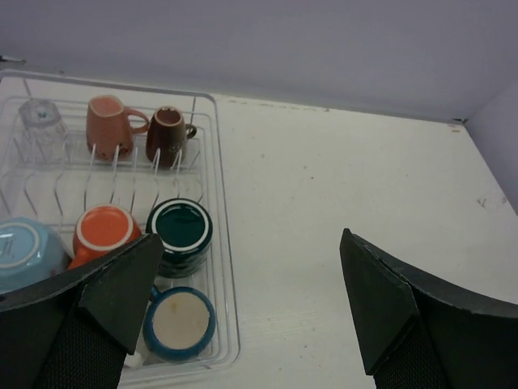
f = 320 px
Which way the dark green cup at (180, 220) moves to reach the light blue cup at (33, 254), left or right in the image: left.
The correct sideways move for the gripper to line up with the orange cup at (105, 227) is to the left.
